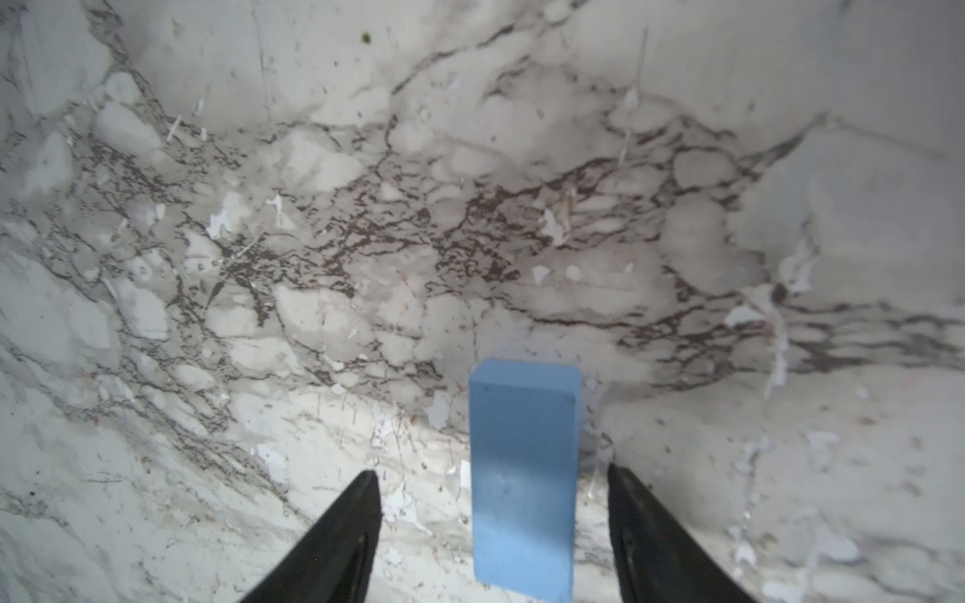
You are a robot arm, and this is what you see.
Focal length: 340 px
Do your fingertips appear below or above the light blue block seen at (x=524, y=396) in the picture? below
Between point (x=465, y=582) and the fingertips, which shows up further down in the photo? point (x=465, y=582)
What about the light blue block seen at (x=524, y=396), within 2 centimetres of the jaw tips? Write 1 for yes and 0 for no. 0
